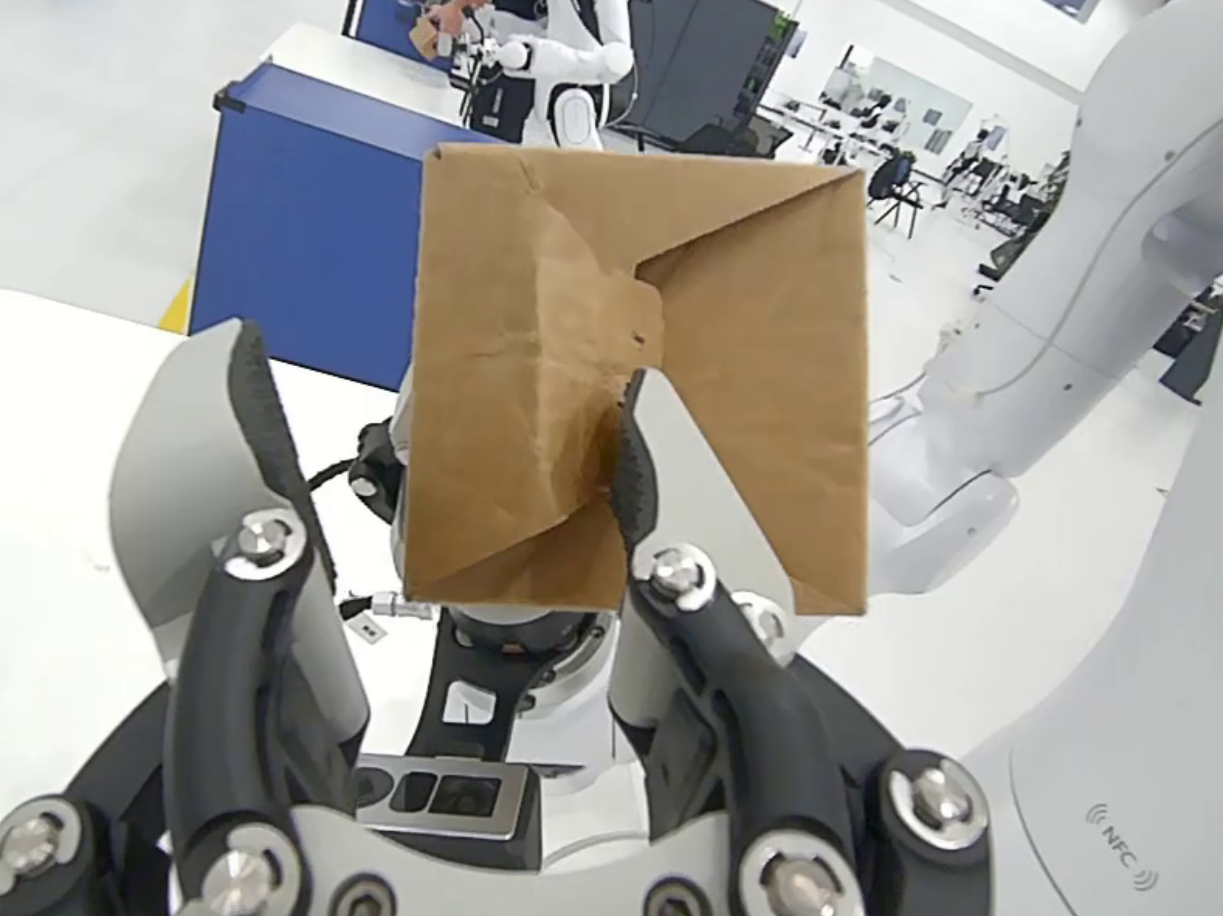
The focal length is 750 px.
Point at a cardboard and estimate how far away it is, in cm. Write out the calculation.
Pixel: (568, 273)
Edge pixels: (412, 373), (867, 390)
Apparent span = sqrt((867 - 412)^2 + (390 - 373)^2) = 455 px
Real span: about 8.1 cm
Distance = focal length * real span / apparent span = 750 * 8.1 / 455 = 13.4 cm
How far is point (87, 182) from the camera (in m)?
2.443
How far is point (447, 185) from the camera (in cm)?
13.5
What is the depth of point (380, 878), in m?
0.063
